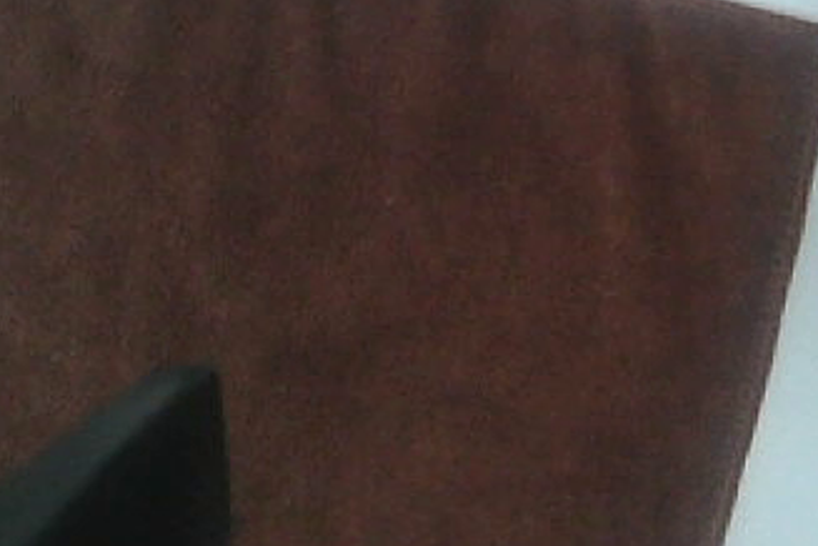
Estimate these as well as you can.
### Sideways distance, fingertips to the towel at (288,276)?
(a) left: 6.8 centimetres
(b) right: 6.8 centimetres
a

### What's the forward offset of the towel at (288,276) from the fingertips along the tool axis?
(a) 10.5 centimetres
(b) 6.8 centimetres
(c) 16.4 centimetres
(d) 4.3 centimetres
c

